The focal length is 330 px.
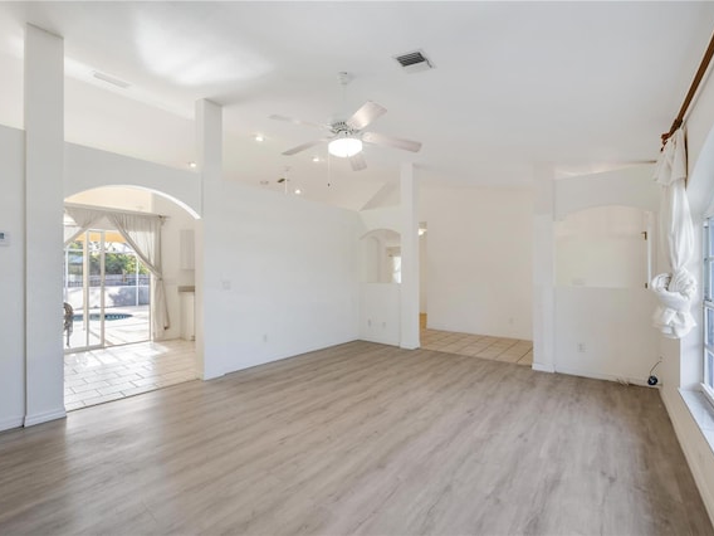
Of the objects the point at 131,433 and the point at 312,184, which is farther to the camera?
the point at 312,184

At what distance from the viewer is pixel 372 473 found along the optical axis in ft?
7.80

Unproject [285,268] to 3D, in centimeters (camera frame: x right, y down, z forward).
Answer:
(-117, 1, 561)

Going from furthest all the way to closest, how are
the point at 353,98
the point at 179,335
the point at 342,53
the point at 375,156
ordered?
the point at 179,335 > the point at 375,156 > the point at 353,98 > the point at 342,53

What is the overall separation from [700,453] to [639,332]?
89.7 inches

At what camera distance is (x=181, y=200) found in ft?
13.8

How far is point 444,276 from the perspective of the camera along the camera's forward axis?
26.9 feet

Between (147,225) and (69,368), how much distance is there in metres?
3.00

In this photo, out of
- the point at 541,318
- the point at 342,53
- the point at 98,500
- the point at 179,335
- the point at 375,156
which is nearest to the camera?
the point at 98,500

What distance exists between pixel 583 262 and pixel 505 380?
3.02 metres

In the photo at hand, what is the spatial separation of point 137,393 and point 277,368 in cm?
171

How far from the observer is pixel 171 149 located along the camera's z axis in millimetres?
6526

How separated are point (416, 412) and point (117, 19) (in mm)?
4373

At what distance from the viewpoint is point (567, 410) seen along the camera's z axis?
3.40m

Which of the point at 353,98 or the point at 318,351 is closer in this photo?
the point at 353,98

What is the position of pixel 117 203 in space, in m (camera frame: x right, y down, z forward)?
(-5.00, -1.36, 7.17)

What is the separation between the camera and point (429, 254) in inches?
330

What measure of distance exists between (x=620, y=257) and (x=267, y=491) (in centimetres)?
622

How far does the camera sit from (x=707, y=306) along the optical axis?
9.18ft

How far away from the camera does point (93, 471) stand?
2.44 meters

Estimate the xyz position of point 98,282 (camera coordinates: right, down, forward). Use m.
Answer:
(-4.88, 0.27, 6.50)

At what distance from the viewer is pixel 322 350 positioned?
6.11 m

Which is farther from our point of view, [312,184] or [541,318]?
[312,184]
